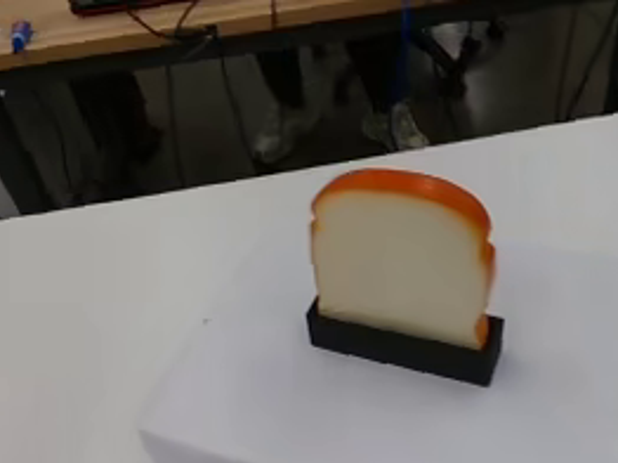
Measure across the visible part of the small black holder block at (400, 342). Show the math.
Actual size ~ 11.6 cm
Edge pixels: (310, 333), (498, 352)
Apparent size = sqrt((498 - 310)**2 + (352 - 333)**2) = 189 px
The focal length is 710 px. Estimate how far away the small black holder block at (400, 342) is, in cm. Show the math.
Depth = focal length * actual size / apparent size = 710 * 11.6 / 189 = 43.6 cm
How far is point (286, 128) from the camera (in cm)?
230.1
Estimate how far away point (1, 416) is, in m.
0.605
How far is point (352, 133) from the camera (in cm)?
235.0
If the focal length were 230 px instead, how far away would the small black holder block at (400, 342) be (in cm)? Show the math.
Depth = focal length * actual size / apparent size = 230 * 11.6 / 189 = 14.1 cm
